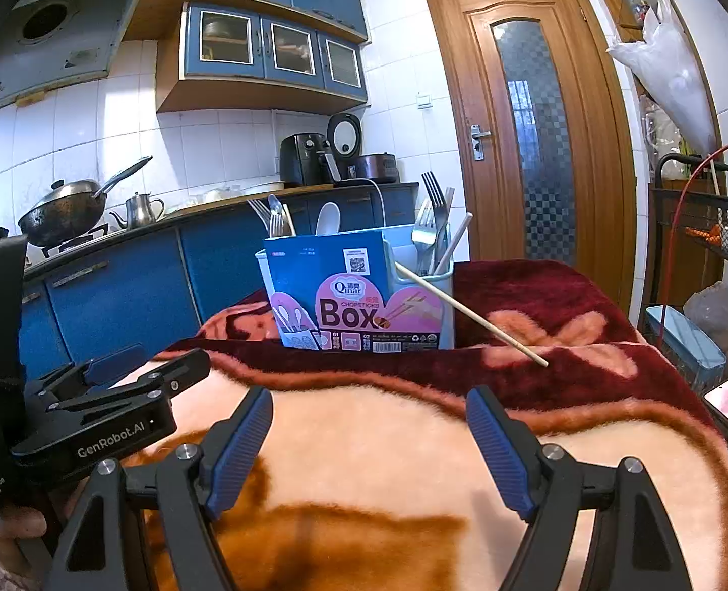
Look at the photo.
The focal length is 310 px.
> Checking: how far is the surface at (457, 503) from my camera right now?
Around 12.2 centimeters
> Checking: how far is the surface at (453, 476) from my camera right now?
Around 14.0 centimeters
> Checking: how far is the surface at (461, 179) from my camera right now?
Around 144.0 centimeters
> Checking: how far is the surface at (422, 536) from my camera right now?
Around 10.7 centimeters
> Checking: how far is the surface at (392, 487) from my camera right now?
Around 14.0 centimeters
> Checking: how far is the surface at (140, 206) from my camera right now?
Around 88.8 centimeters
